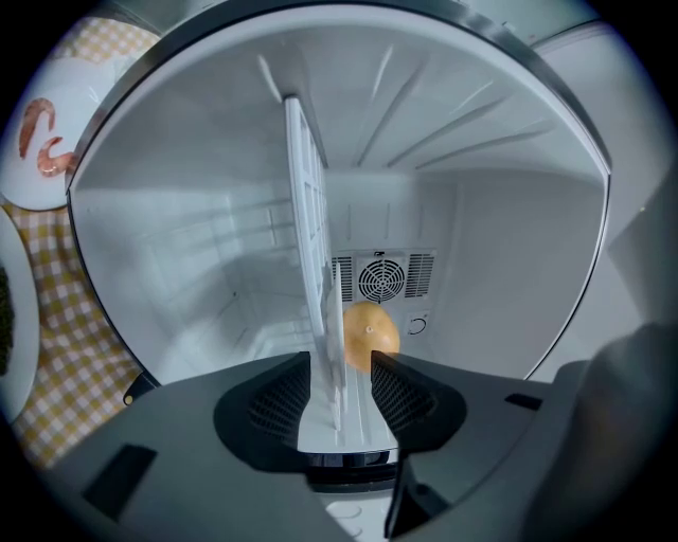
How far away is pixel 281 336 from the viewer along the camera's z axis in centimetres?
33.0

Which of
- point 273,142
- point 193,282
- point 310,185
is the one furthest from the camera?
point 273,142

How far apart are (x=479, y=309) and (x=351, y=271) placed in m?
0.212

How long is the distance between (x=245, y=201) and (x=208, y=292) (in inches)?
5.76

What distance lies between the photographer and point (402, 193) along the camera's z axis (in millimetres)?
217

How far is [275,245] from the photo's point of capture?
24.7 centimetres

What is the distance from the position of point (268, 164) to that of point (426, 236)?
27.0 centimetres

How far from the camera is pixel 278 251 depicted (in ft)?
0.827

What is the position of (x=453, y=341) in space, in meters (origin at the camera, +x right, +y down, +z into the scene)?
(0.208, 0.128, 0.248)

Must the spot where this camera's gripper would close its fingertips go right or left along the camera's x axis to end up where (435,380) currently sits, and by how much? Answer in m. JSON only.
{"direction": "right", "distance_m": 0.030}

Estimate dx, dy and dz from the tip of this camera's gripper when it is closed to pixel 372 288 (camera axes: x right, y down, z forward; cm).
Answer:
(4.6, -2.5, 16.9)

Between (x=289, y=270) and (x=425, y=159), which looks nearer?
(x=425, y=159)

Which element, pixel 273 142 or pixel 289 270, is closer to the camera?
pixel 273 142

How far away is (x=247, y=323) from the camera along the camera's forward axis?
26.9cm

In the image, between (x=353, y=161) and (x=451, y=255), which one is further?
(x=451, y=255)

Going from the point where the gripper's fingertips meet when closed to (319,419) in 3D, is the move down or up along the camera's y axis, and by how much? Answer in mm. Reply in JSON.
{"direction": "down", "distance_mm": 192}

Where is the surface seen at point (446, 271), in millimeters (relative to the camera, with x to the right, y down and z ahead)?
(193, -2, 266)

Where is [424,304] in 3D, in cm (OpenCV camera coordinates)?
(16.7, 6.4, 30.0)

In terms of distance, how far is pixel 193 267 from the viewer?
6.22 inches

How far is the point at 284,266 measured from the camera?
263 mm

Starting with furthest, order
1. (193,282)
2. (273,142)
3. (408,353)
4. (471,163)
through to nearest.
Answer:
(408,353), (273,142), (193,282), (471,163)

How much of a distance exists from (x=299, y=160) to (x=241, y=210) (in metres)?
0.222

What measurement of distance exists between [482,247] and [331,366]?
238mm

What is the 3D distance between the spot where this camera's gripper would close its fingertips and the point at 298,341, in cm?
27.1

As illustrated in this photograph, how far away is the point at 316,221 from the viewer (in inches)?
3.80

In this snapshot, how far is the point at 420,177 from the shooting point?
0.664 ft

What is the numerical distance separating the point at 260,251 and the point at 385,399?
26.1 cm
